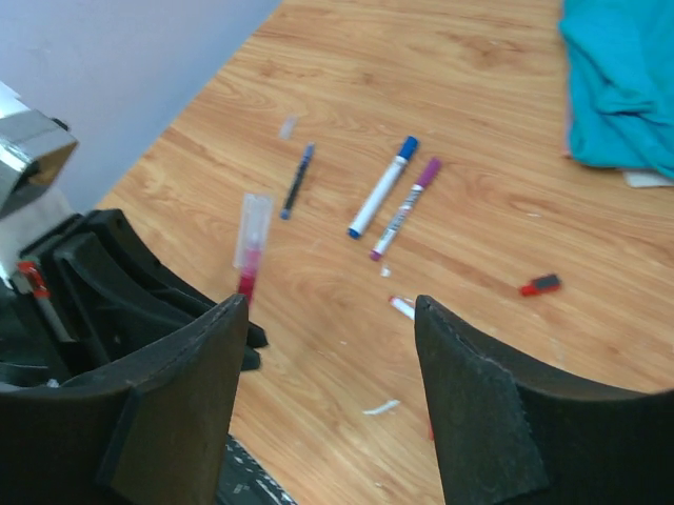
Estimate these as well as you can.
Q: Left/right offset of the purple pen located at (434, 165) with respect to the end effector? Reply in plain English.
A: The lateral offset of the purple pen located at (434, 165) from the gripper fingertips is 12 cm to the right.
Q: How far should the hand move laterally to line up with the blue pen located at (302, 167)? Reply in plain English.
A: The left-right offset of the blue pen located at (302, 167) with respect to the end effector is 3 cm to the left.
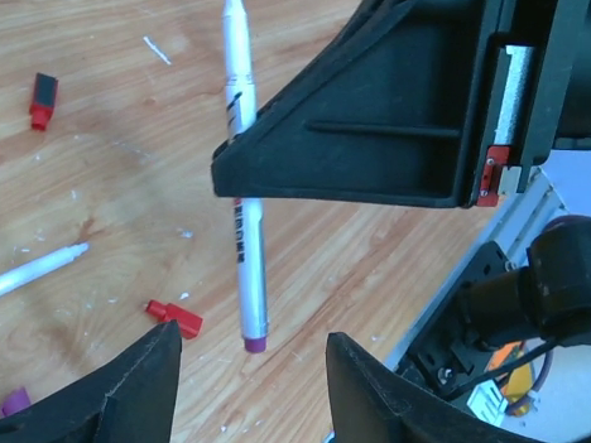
Q: Left/right offset of the red cap located at (188, 318) with respect to the end effector? Reply in plain English.
A: The lateral offset of the red cap located at (188, 318) from the gripper fingertips is 4 cm to the left.
Q: How far should the hand move laterally to line up with the purple cap located at (20, 394)? Reply in plain English.
A: The left-right offset of the purple cap located at (20, 394) with respect to the end effector is 12 cm to the left.
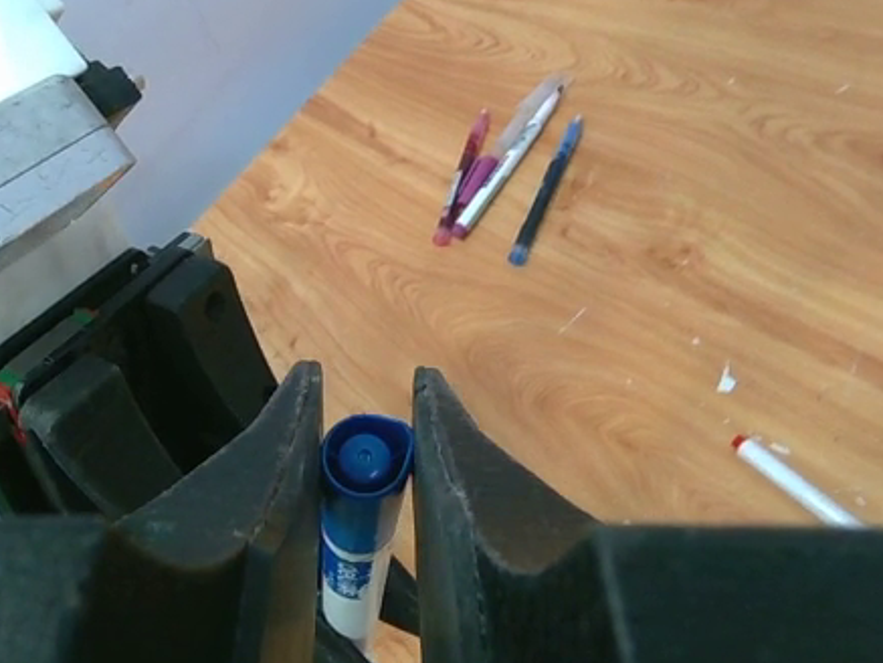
Q: Left/right offset of the white pen located at (752, 451) with respect to the end effector? Reply in plain English.
A: The lateral offset of the white pen located at (752, 451) from the gripper fingertips is 18 cm to the right.
